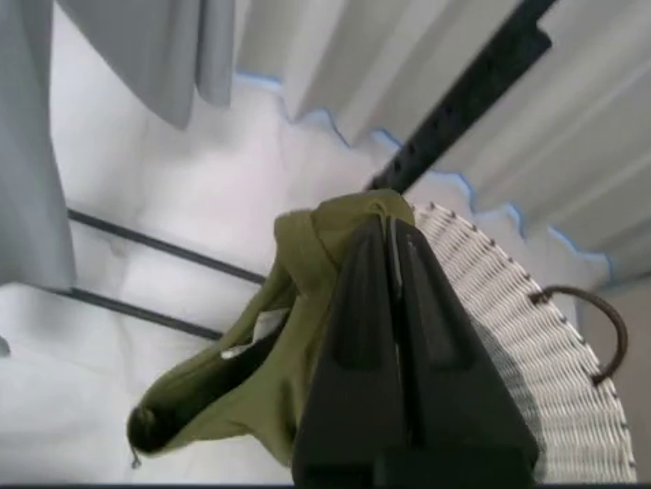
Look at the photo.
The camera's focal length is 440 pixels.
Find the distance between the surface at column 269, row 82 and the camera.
119.2 cm
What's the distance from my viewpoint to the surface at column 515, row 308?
64.8 cm
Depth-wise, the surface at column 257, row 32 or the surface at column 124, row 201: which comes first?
the surface at column 124, row 201
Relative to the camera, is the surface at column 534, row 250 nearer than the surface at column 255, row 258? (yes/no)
no
